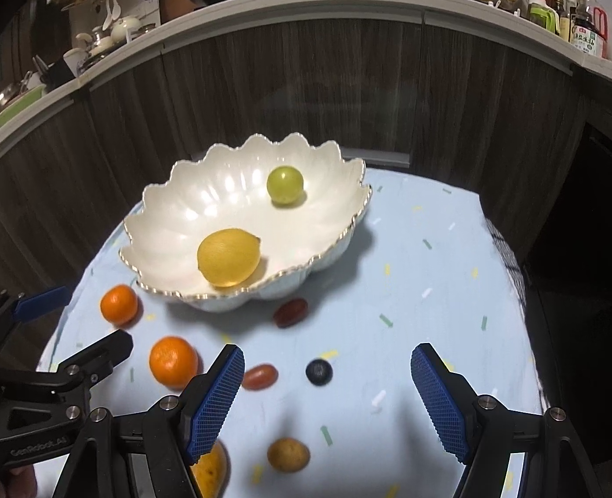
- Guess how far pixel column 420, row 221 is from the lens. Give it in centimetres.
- The camera is 31.5 centimeters from pixel column 420, row 221.
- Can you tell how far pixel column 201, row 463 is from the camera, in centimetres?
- The depth is 12.7 centimeters.
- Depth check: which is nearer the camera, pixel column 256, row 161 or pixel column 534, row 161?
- Pixel column 256, row 161 is nearer the lens.
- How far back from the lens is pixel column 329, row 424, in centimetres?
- Approximately 16.9 centimeters.
